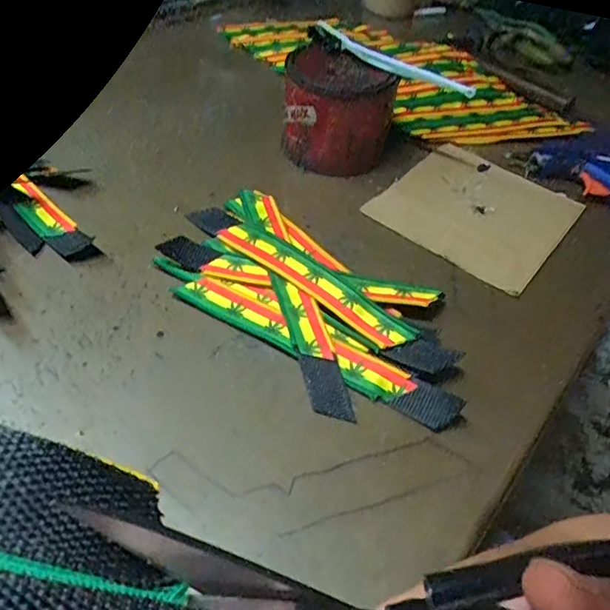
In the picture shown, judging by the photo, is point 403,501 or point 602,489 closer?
point 403,501

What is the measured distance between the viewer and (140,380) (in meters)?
0.360

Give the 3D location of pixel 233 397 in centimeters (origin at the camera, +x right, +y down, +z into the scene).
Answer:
(-4.7, 6.1, 35.9)

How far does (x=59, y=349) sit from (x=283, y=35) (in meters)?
0.547

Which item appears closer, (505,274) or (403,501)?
(403,501)

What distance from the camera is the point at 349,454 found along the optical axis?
336 millimetres

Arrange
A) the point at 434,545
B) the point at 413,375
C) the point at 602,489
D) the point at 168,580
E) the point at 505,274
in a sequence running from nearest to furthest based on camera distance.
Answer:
1. the point at 168,580
2. the point at 434,545
3. the point at 413,375
4. the point at 505,274
5. the point at 602,489

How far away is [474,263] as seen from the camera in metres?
0.463

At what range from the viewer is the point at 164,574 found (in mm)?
125

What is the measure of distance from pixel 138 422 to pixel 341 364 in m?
0.138

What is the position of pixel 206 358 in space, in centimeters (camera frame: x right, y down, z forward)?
(-6.9, 3.7, 37.8)

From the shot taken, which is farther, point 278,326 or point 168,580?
point 278,326

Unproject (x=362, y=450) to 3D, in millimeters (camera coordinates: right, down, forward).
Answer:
(36, 91, 339)

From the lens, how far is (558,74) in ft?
2.313

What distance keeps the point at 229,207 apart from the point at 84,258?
12.8cm

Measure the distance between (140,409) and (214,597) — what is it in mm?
234

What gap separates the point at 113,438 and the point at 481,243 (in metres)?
0.334

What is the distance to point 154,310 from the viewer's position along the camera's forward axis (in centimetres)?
39.9

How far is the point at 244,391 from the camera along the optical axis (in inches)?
14.28

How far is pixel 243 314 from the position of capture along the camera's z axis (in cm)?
39.8

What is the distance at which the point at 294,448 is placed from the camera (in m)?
0.337

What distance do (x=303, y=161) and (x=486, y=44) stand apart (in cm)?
44.6

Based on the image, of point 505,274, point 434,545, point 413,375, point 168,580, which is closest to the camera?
point 168,580
